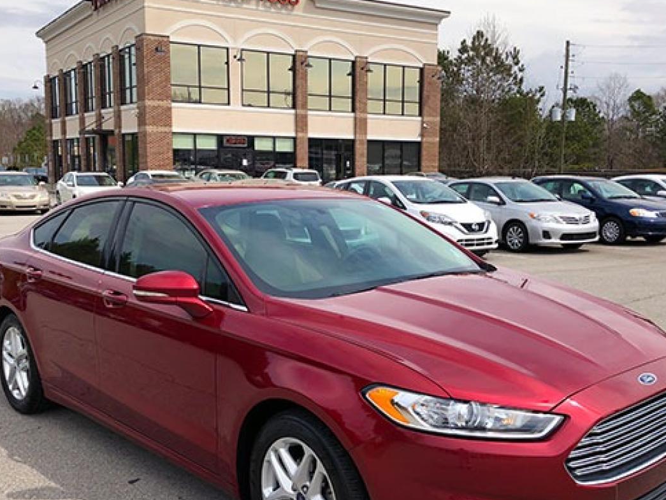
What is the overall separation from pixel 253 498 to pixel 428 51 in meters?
41.2

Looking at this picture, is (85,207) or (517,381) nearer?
(517,381)

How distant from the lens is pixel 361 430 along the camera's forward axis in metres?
2.63

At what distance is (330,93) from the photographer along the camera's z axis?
39.5 m

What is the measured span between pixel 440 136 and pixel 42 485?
47680mm

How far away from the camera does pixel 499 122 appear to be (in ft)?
157

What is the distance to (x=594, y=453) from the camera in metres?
2.55

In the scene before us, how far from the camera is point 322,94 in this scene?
39.2 metres

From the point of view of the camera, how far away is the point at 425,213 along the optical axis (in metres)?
13.5

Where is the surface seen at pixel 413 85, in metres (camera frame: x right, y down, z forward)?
(4.59, -9.33, 41.91)

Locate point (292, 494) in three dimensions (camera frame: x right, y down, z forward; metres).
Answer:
(-0.16, 0.99, 2.96)

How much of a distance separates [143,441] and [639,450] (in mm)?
2440

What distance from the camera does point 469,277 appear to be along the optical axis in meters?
3.93

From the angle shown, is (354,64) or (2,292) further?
(354,64)

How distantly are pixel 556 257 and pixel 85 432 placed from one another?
10998 mm

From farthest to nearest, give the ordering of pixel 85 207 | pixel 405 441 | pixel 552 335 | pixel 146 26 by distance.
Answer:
1. pixel 146 26
2. pixel 85 207
3. pixel 552 335
4. pixel 405 441

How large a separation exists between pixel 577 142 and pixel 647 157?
12.4 metres

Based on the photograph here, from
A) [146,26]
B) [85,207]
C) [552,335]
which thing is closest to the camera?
[552,335]

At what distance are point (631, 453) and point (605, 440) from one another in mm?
181

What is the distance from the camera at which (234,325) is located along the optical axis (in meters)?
3.22

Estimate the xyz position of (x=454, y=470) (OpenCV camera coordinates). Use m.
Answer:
(0.42, 0.75, 2.48)

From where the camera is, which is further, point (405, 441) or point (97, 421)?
point (97, 421)

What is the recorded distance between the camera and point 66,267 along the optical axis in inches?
179
